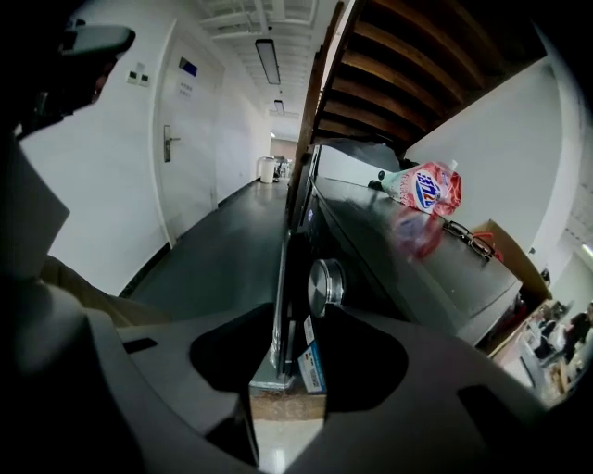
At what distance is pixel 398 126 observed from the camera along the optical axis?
1173mm

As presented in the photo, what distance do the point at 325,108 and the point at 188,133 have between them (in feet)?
4.865

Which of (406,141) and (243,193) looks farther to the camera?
(243,193)

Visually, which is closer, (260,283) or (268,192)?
(260,283)

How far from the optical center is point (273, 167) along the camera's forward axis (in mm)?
4424

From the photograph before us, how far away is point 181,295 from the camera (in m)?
0.788

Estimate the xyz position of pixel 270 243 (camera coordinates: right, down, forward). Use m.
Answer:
(-0.320, 0.073, 1.605)

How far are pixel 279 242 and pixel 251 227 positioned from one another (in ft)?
1.574

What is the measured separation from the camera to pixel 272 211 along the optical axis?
2.430 metres

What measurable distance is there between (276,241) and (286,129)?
4904 millimetres

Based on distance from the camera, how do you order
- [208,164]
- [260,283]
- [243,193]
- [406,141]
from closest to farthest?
[260,283] < [406,141] < [208,164] < [243,193]

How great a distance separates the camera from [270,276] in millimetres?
1181

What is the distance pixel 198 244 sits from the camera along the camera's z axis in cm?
129.9

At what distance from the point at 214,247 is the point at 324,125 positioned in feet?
6.158

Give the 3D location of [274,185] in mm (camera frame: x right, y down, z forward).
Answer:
(-741, -1665, 4349)

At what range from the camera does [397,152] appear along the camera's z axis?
4.989ft

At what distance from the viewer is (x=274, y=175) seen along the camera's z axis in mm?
5145

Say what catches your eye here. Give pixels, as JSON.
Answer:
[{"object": "washing machine", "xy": [417, 269]}, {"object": "dial", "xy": [326, 286]}]
